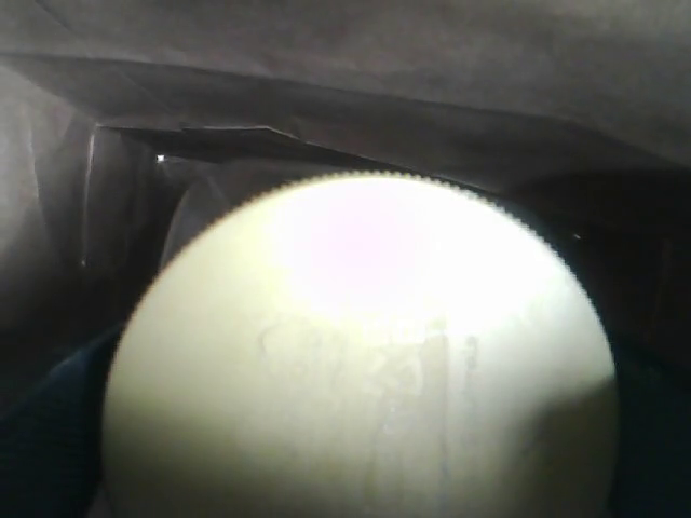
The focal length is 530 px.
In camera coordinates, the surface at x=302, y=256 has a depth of 7.8 cm.
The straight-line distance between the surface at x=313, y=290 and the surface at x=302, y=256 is 0.5 cm.
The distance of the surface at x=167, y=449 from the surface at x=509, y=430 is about 5.0 cm.
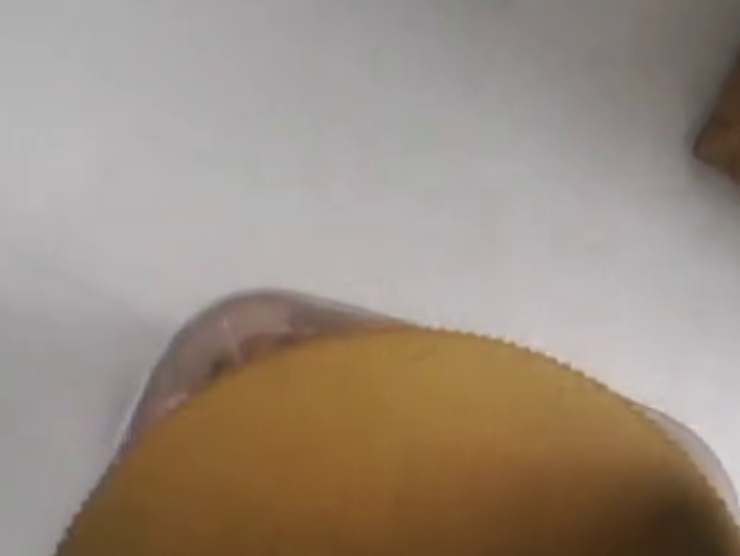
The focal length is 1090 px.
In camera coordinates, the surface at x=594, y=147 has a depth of 31.2 cm.
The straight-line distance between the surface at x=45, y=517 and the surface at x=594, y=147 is 18.2 cm.
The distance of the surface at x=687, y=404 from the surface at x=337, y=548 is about 19.6 cm.
